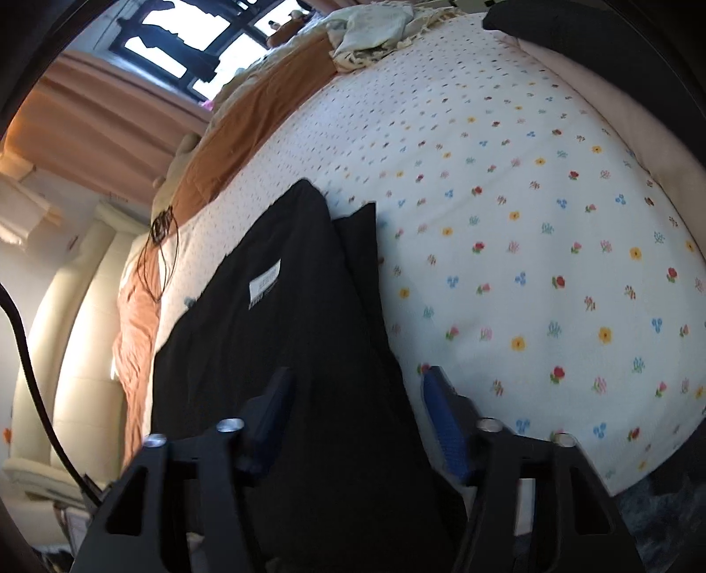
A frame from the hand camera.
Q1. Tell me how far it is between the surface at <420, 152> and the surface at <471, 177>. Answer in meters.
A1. 0.066 meters or so.

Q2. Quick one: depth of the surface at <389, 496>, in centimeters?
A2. Maybe 9.3 centimeters.

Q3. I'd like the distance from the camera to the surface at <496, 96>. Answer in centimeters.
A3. Looks like 16.9 centimeters.

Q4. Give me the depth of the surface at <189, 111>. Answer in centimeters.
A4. Looks like 101.0 centimeters.

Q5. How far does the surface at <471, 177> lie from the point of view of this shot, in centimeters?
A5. Around 16.0 centimeters.

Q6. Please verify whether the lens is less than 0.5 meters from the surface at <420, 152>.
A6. Yes.

